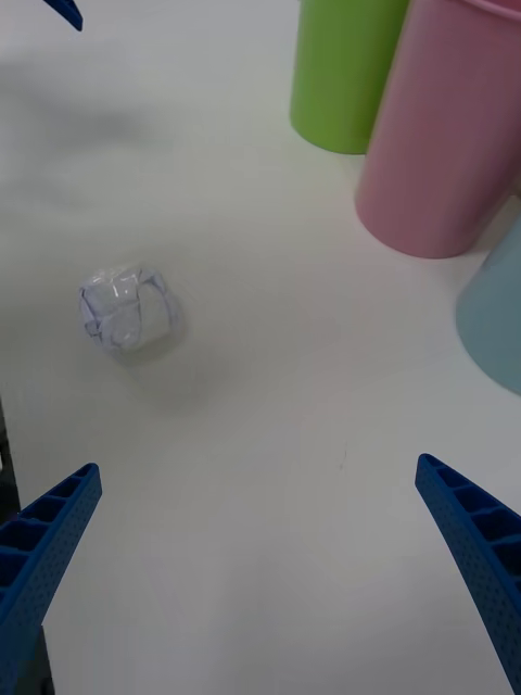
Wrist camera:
estimated width of the trash = 73 millimeters
farther of the blue bin at pixel (x=494, y=316) and the green bin at pixel (x=347, y=76) = the green bin
the pink bin at pixel (x=445, y=131) observed depth = 344 millimeters
sensor-to-trash distance = 337 millimeters
